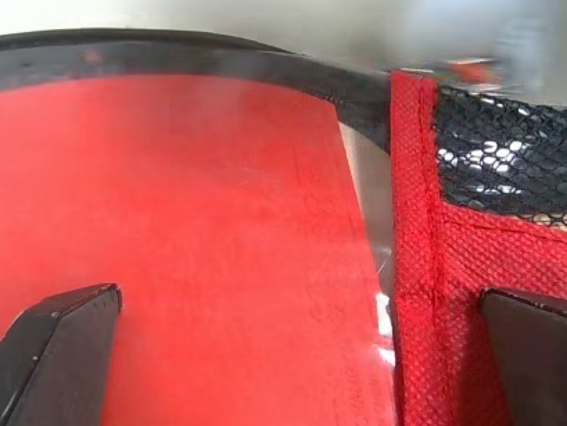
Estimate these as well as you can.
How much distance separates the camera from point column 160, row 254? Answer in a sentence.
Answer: The depth is 119 millimetres.
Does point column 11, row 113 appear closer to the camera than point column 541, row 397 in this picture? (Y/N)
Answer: N
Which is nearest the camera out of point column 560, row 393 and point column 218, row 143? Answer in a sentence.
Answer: Point column 560, row 393 is closer to the camera.
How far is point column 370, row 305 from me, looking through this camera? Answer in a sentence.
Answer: It's about 108 millimetres away.
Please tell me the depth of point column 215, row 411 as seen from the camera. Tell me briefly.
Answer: 94 millimetres, roughly.
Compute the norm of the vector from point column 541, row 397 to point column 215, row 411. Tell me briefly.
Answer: Looks like 54 millimetres.
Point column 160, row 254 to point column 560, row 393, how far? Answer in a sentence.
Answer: They're about 80 millimetres apart.
